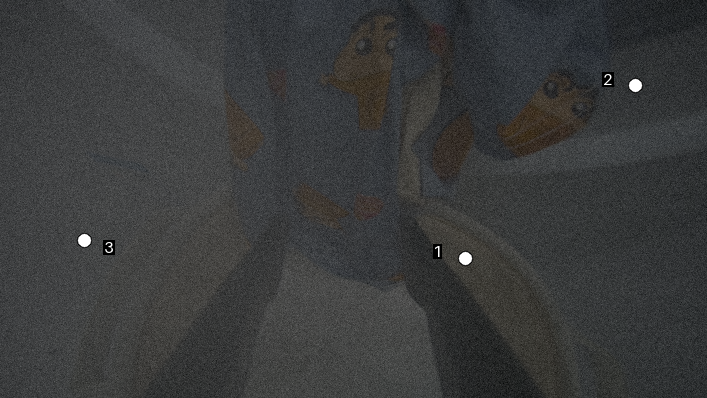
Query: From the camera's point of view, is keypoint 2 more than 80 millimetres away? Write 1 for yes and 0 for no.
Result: 1
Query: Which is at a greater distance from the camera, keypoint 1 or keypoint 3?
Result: Keypoint 3.
